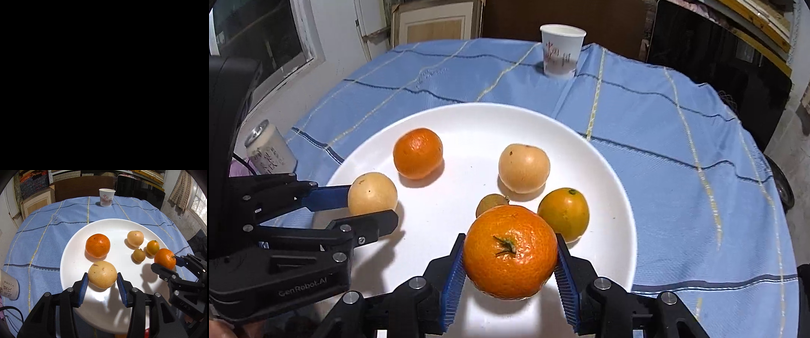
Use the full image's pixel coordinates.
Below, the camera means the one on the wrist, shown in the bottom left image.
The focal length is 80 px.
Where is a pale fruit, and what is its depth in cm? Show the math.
Location: (102, 274)
Edge pixels: (90, 267), (115, 281)
Size in pixels = √((115 − 90)² + (281 − 267)²) = 29 px
Actual size ≈ 4.1 cm
Distance = focal length × actual size / size in pixels = 80 × 4.1 / 29 = 11.3 cm
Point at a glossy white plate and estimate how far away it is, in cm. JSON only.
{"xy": [77, 252], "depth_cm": 15.3}
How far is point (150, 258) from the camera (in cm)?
17.5
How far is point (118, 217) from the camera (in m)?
0.279
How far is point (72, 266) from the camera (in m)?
0.133
